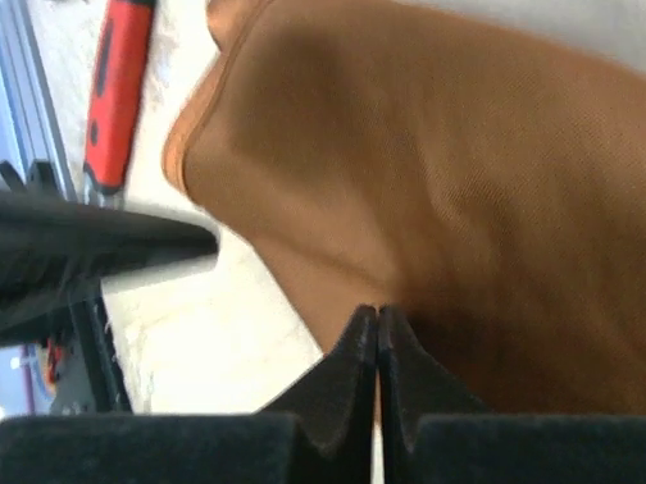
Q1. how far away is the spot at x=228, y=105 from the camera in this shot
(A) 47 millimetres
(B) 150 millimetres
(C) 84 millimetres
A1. B

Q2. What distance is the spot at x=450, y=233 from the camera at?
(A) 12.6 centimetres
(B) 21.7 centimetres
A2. A

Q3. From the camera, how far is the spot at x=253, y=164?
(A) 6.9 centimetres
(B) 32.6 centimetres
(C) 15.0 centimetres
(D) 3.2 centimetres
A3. C

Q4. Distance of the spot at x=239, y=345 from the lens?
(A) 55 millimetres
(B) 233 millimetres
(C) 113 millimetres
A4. B

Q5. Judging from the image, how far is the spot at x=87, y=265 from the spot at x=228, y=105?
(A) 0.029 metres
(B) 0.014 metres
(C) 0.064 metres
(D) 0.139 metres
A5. C

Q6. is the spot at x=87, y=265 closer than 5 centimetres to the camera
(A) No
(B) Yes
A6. A

